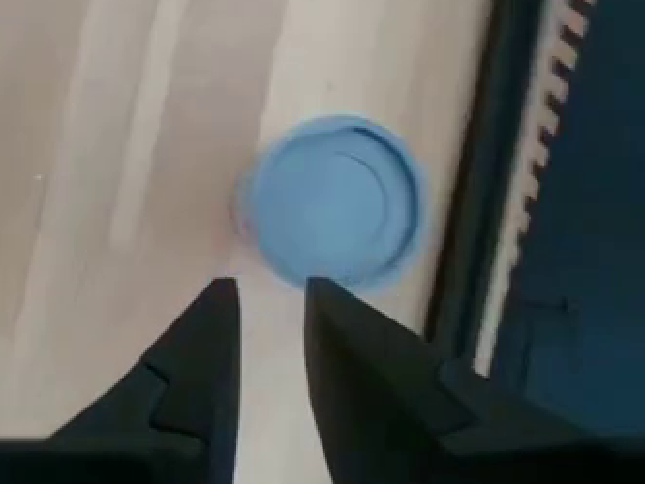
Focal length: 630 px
[request] Is the spot at 458,401 more than 10 centimetres from where the picture was taken?
[reply] no
[request] Looking at this photo, what's the depth of the spot at 260,171? Reply in plain English.
[reply] The spot at 260,171 appears at a camera distance of 21.9 centimetres.
[request] Of the can near 332,202 and the spot at 12,150, which sits deeper in the scene? Reply in plain English.
[reply] Of the can near 332,202 and the spot at 12,150, the more distant from the viewpoint is the spot at 12,150.
